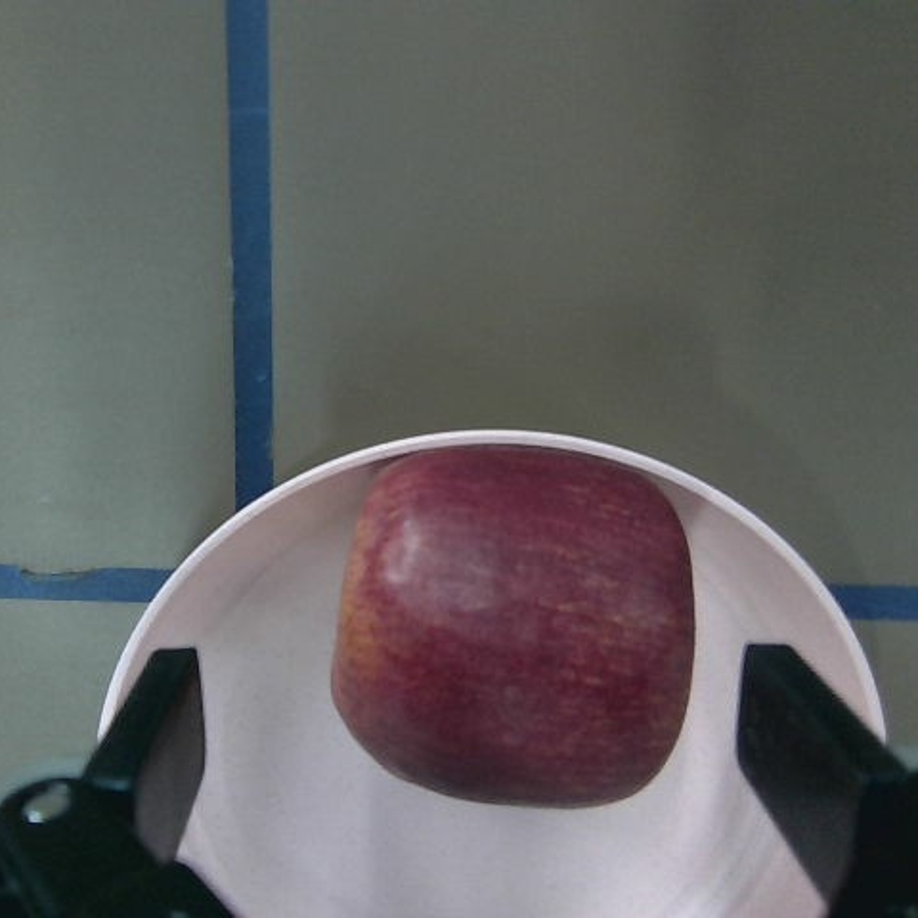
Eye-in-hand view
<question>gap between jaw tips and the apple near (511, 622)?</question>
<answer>~1.3 cm</answer>
